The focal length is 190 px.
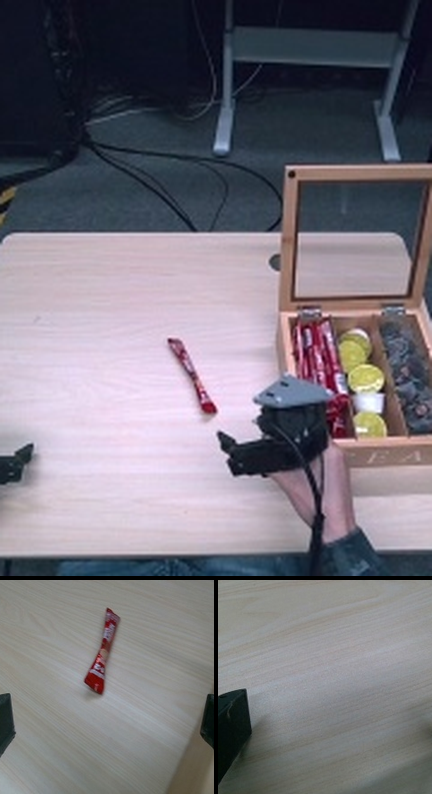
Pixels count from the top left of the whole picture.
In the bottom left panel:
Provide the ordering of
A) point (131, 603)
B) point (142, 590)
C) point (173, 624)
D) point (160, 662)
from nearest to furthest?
point (160, 662)
point (173, 624)
point (131, 603)
point (142, 590)

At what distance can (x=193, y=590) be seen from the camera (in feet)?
1.21

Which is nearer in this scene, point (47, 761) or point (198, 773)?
point (198, 773)

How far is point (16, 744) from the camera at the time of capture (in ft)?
0.62

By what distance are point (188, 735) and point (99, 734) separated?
0.09 m

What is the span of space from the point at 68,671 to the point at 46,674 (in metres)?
0.03

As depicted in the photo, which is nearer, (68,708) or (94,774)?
(94,774)

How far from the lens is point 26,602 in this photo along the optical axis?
0.33 meters

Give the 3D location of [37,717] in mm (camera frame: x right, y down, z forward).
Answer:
(-78, 34, 208)

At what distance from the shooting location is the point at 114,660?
262 millimetres

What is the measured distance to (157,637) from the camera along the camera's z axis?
292 millimetres

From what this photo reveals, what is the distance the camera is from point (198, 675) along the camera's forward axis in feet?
0.84

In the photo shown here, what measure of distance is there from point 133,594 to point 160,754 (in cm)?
28.2

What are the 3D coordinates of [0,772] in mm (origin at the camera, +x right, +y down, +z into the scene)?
(-101, 81, 175)

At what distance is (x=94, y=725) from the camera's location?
208 mm

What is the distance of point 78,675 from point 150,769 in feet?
0.44

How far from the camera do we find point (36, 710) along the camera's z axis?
0.21 meters
